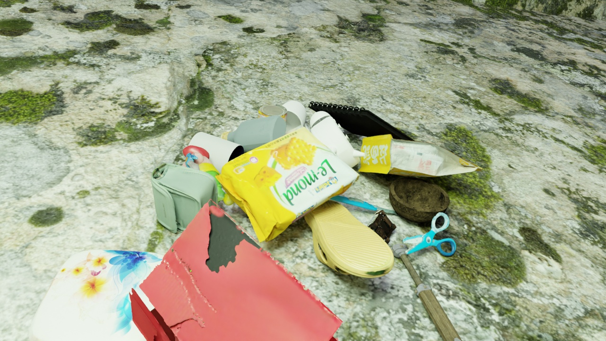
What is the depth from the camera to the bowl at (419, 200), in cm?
89.8
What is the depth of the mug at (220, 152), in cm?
95.1
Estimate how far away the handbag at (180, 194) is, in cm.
77.1
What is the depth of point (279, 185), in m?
0.77
